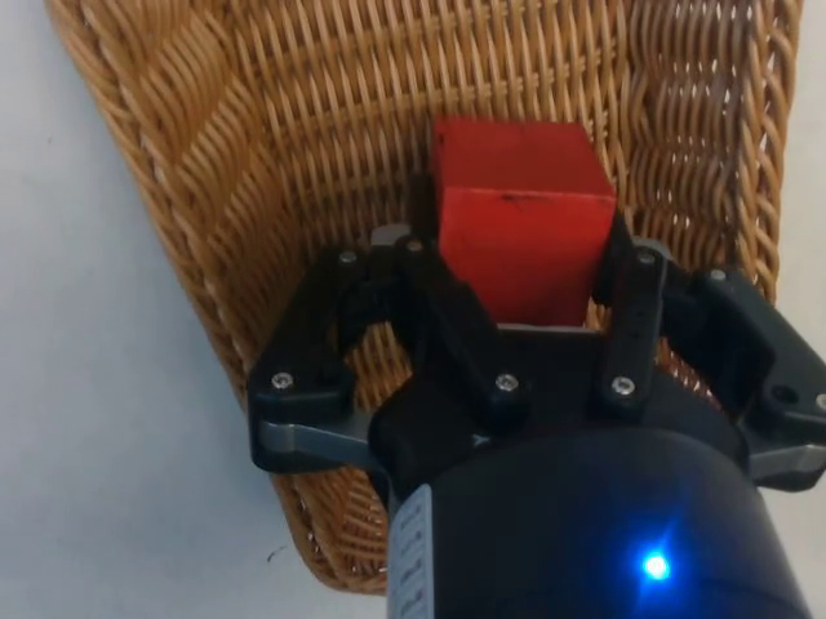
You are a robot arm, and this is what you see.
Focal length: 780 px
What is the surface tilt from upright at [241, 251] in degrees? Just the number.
20

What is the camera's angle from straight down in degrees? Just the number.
35

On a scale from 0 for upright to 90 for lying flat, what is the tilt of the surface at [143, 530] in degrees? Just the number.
90

